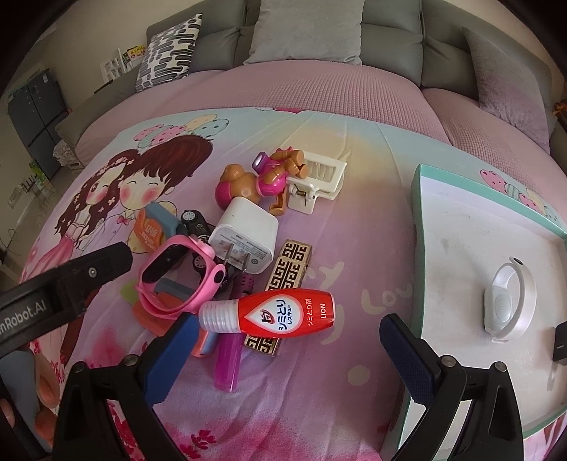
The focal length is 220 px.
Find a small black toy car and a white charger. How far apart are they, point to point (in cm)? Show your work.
Small black toy car: at (193, 221), depth ≈ 15.3 cm
White charger: at (245, 233), depth ≈ 13.0 cm
Gap in the image plane ≈ 4.7 cm
Depth gap = 15.3 - 13.0 = 2.3 cm
Total distance = √(gap in the image plane² + depth gap²) = √(4.7² + 2.3²) = 5.2 cm
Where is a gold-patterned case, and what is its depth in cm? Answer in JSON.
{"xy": [287, 273], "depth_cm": 14.4}
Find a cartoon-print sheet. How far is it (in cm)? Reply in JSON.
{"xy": [319, 407], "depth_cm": 10.8}
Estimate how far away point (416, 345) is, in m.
0.074
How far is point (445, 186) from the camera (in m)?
0.163
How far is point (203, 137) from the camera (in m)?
0.261
